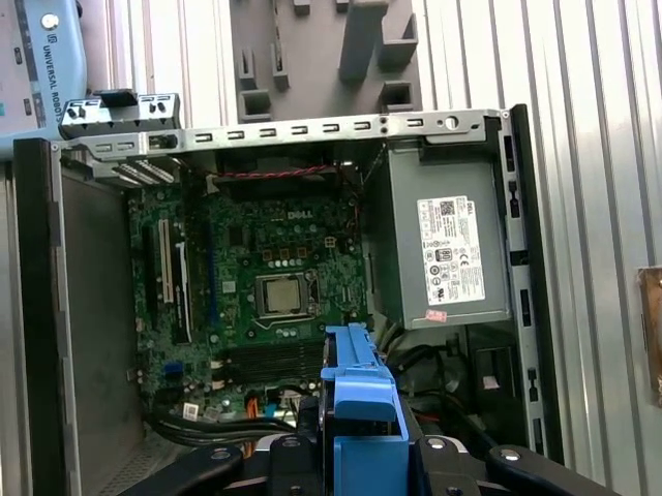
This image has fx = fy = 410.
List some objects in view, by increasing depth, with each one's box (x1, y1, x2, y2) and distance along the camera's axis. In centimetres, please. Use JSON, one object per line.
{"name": "metal bracket", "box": [59, 110, 501, 162], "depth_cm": 29.0}
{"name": "gray power supply unit", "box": [367, 117, 511, 329], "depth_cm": 29.9}
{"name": "metal bracket", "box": [60, 89, 181, 138], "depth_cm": 32.0}
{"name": "green motherboard", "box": [128, 181, 368, 414], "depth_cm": 42.8}

